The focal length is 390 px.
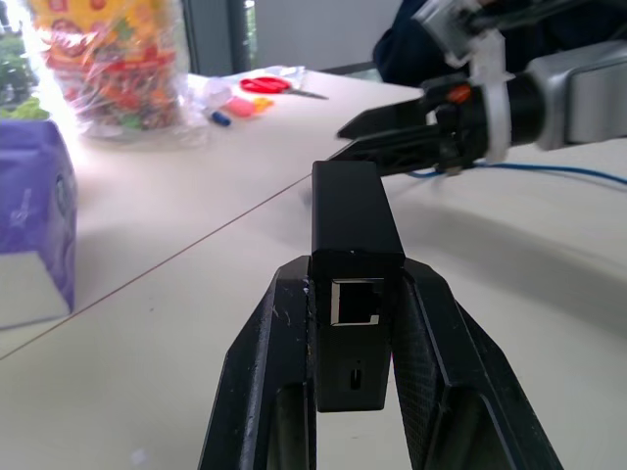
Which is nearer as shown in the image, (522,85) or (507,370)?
(507,370)

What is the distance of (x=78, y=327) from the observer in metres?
0.214

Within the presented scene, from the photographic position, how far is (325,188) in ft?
0.355

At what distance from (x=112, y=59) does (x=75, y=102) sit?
0.050 meters

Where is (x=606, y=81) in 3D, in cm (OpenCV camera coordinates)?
(15.6, -8.3, 20.4)

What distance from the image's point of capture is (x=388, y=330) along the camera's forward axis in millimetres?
89

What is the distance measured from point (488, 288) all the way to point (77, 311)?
0.245 meters

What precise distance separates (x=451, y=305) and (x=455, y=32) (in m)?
0.213

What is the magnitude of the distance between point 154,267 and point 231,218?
7.4 cm

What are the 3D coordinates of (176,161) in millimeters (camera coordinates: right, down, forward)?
(-141, -79, 399)

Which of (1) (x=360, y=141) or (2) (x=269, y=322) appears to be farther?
(1) (x=360, y=141)

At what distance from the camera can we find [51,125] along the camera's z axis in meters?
0.257

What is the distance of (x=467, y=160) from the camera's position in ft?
0.806

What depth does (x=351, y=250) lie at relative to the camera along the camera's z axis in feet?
0.267

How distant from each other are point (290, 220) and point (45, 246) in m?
0.163

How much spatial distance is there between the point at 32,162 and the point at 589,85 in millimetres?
314

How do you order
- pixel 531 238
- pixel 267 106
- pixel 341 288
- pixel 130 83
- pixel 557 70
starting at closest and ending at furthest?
1. pixel 341 288
2. pixel 557 70
3. pixel 531 238
4. pixel 130 83
5. pixel 267 106

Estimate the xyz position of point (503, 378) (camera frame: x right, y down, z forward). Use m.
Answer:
(0.030, 0.023, 0.061)

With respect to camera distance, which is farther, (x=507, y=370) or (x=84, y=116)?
(x=84, y=116)

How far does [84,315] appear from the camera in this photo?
221mm

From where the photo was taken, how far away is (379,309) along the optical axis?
8.6 cm

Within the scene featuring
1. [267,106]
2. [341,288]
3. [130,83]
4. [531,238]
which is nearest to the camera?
[341,288]

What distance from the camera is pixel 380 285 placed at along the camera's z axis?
0.084 metres
